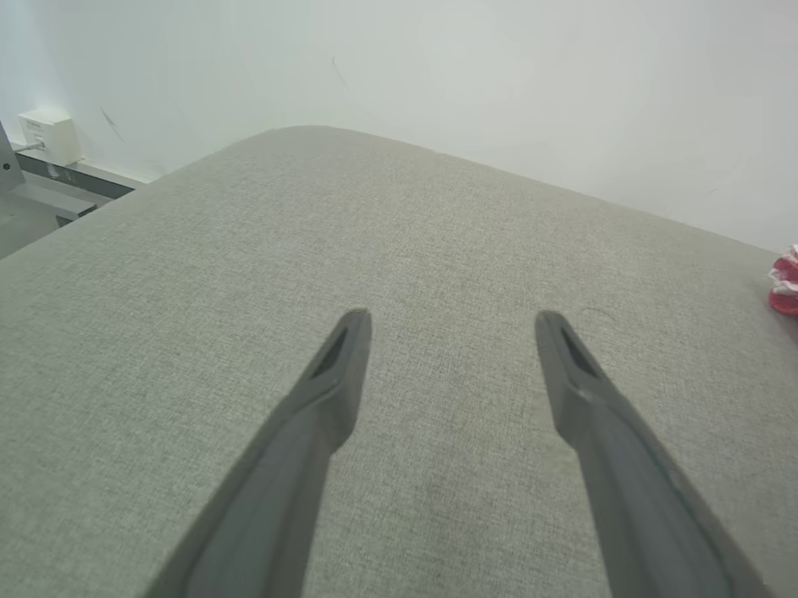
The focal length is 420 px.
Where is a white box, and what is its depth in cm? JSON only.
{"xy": [48, 134], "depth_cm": 74.7}
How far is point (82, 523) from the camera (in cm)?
14.3
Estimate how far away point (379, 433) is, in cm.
18.7
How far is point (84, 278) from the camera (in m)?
0.232
